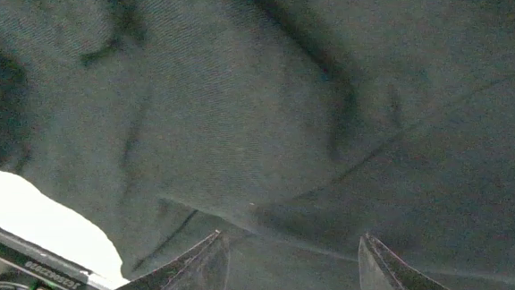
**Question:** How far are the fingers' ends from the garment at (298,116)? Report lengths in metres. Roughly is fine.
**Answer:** ~0.05 m

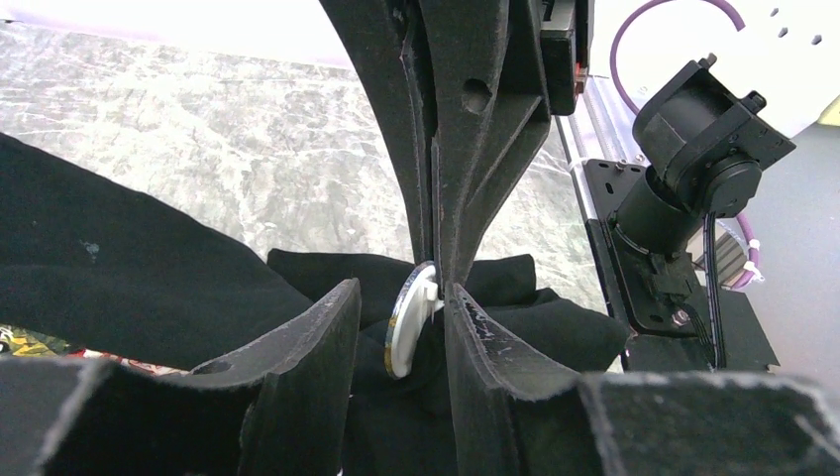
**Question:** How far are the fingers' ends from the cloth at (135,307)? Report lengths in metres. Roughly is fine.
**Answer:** ~0.18 m

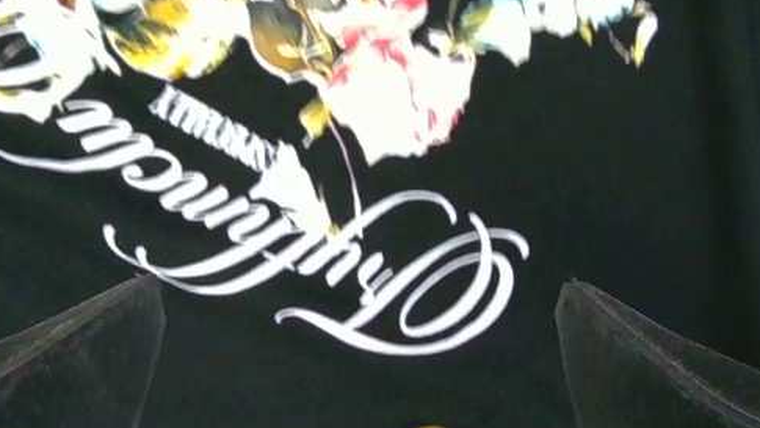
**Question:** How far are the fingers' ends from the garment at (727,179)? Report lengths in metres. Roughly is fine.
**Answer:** ~0.18 m

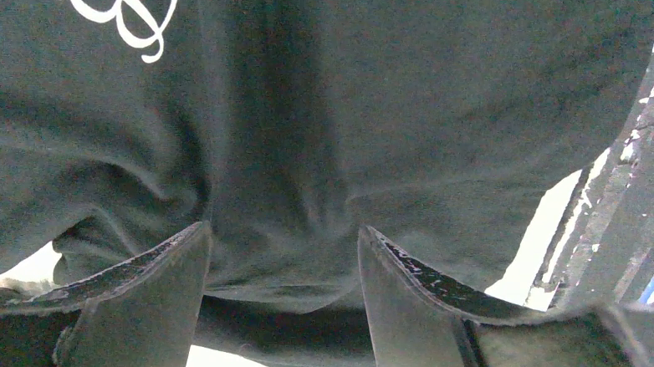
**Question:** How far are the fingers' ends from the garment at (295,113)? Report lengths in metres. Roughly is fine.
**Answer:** ~0.05 m

